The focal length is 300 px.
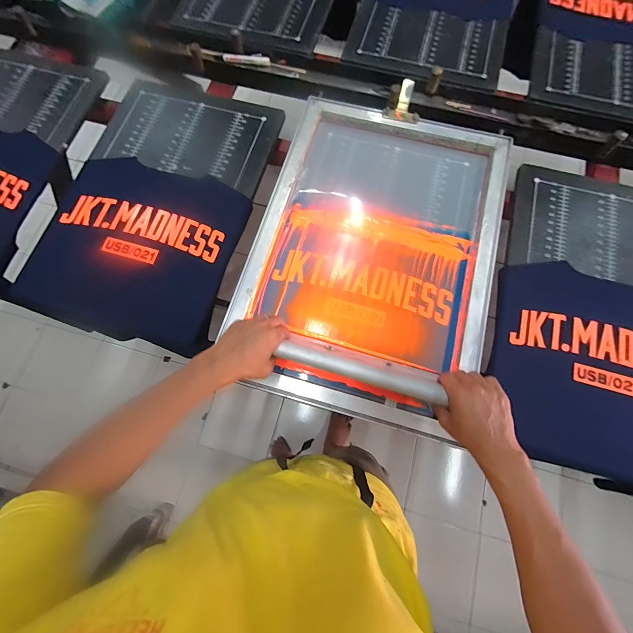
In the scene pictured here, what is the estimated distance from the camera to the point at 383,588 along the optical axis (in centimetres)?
25.4

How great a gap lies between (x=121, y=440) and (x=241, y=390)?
0.980 m

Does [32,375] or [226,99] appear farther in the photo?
[32,375]

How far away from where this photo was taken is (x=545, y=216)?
63.8 centimetres

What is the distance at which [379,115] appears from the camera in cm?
68.8

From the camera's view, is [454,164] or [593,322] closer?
[593,322]

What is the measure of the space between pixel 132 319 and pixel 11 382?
46.94 inches

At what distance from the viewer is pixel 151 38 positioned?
760 millimetres

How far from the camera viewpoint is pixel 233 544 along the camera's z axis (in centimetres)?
27.4

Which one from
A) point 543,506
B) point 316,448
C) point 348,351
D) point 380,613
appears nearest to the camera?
point 380,613

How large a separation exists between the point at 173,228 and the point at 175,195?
7.9 cm

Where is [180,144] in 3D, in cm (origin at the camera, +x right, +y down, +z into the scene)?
(-31.2, -39.7, 69.7)

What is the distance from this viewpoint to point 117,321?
611 mm

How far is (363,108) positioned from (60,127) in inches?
27.86

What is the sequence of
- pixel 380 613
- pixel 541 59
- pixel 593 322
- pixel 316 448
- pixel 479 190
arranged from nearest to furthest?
pixel 380 613 < pixel 593 322 < pixel 479 190 < pixel 541 59 < pixel 316 448

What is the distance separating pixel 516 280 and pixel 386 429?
0.875m

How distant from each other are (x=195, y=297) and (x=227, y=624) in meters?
0.513

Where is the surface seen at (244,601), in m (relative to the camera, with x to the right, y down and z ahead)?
(-0.053, 0.209, 0.222)

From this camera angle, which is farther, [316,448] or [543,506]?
[316,448]

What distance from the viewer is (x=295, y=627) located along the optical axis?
8.34 inches

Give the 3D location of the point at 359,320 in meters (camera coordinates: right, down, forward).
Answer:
(0.083, 0.008, 0.588)

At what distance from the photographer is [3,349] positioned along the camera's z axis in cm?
135.4

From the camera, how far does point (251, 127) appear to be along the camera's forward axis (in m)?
0.708
